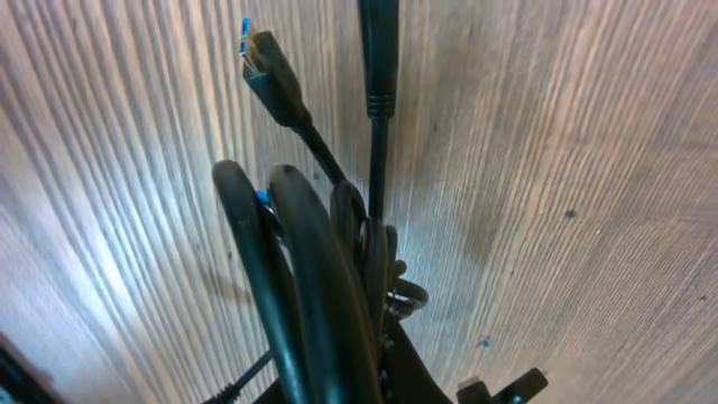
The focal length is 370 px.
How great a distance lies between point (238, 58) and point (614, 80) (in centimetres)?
14.9

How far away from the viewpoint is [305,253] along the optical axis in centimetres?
6.2

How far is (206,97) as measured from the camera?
155 mm

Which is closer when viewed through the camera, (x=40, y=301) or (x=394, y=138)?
(x=394, y=138)

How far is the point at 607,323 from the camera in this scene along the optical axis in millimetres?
221

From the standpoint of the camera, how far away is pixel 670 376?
24.7 centimetres

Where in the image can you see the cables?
(379, 168)

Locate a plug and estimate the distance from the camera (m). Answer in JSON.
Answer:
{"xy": [267, 57], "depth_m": 0.089}

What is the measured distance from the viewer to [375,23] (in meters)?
0.129

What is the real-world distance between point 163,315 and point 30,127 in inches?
5.41

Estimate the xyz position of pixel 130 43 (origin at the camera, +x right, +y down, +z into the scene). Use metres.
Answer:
(-0.092, -0.064, 0.145)

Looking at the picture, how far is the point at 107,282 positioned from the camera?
0.753 feet

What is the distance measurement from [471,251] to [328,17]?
13.4 cm

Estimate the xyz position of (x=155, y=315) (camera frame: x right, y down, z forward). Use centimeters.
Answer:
(-13.9, 7.7, 24.6)

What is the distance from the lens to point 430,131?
0.518ft

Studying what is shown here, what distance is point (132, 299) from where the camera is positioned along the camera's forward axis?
23.8 cm

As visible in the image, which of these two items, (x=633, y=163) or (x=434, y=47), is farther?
(x=633, y=163)

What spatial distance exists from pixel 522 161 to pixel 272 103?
117 millimetres

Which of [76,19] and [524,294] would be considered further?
[524,294]
